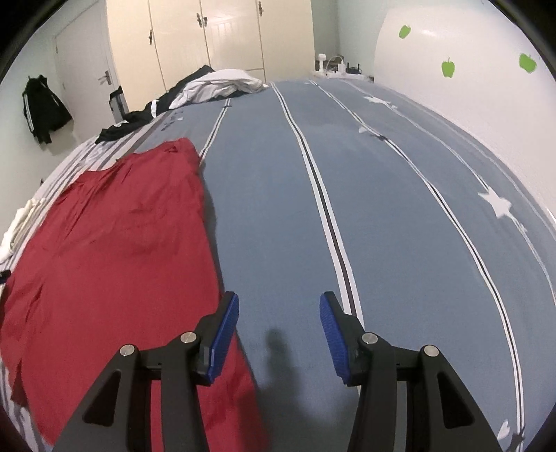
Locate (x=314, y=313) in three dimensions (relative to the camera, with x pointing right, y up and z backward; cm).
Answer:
(2.9, -5.7, -16.2)

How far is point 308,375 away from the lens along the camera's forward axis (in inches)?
5.18

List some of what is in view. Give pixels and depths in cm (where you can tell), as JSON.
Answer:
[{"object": "black jacket", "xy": [43, 107]}, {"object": "red garment", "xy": [115, 236], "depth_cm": 21.7}]

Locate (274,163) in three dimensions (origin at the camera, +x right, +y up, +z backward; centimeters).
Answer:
(-0.7, 11.6, -30.7)

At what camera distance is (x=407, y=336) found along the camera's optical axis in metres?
0.139

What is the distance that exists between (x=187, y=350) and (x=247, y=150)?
0.339 m

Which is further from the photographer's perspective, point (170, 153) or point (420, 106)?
point (420, 106)

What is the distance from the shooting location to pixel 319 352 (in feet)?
0.466

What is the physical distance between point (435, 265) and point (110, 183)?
0.522 meters

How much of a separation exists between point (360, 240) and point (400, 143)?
289 millimetres

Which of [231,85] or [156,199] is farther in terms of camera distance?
[231,85]

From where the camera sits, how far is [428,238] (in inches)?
7.77

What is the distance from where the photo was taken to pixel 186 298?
0.552 ft

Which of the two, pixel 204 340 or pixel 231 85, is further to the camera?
pixel 231 85

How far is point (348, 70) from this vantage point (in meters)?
0.894

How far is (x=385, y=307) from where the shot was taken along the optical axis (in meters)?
0.158

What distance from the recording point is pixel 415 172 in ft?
0.917

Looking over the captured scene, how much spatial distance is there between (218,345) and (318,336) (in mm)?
98
